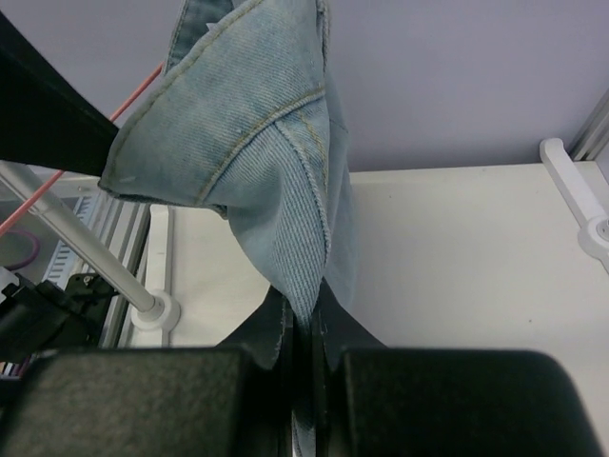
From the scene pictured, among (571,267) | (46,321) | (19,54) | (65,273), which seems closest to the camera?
(19,54)

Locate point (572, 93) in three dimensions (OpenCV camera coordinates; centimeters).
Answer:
(37.7, -19.8, 52.6)

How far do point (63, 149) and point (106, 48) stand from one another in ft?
1.359

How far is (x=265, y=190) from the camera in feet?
0.403

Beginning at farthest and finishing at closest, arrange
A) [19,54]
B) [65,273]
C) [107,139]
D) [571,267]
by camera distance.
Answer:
[65,273]
[571,267]
[107,139]
[19,54]

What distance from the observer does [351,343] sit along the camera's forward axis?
0.081m

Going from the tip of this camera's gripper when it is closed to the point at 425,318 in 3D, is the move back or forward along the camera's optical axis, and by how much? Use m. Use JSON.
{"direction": "forward", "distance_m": 0.335}

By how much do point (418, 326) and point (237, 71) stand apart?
0.429 meters

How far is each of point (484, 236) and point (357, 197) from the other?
7.82 inches

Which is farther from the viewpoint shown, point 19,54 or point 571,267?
point 571,267

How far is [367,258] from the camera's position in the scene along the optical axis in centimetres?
53.8

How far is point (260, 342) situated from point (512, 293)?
19.78 inches

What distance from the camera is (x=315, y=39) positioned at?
13.6 centimetres

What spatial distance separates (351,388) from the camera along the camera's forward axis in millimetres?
33

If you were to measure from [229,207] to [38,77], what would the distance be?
0.077 m

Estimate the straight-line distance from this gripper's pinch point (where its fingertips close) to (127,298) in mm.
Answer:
364

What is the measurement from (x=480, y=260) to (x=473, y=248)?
0.78 inches

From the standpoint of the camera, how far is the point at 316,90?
0.426ft

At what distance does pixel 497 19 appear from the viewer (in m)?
0.439

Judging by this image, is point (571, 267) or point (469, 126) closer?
point (571, 267)

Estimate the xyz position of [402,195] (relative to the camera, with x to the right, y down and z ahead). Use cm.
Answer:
(15.0, -5.9, 59.6)

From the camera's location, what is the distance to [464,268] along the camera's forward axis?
518 millimetres

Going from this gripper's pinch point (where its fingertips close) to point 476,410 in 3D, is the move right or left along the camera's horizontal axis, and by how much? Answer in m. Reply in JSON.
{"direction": "right", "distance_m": 0.016}

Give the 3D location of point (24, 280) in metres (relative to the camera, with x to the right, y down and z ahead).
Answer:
(-0.303, 0.051, 0.393)

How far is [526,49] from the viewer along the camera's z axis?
0.470 meters

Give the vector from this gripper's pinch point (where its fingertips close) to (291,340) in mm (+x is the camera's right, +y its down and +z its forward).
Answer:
(-2, 5, -66)

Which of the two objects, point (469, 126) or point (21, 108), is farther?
point (469, 126)
